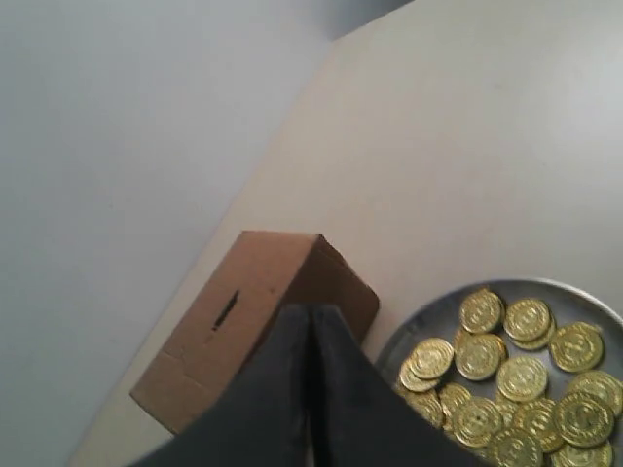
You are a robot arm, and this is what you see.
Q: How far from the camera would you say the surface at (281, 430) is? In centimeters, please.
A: 6.6 centimeters
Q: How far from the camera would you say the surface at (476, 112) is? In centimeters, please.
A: 57.2 centimeters
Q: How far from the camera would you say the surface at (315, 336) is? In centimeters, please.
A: 9.8 centimeters
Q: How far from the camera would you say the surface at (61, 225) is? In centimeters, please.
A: 66.0 centimeters
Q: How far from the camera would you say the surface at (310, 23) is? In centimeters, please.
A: 103.9 centimeters
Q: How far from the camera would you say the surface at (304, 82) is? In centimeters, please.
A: 101.2 centimeters
